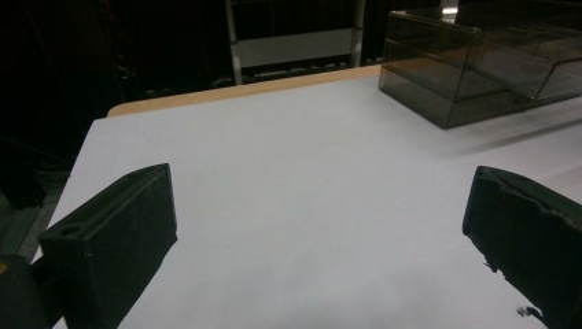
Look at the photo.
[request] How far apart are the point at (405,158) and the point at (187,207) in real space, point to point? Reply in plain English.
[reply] Looks like 0.21 m.
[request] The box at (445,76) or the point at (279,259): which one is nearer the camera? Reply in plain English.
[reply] Looks like the point at (279,259).
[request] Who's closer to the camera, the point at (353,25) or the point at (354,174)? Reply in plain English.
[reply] It's the point at (354,174).
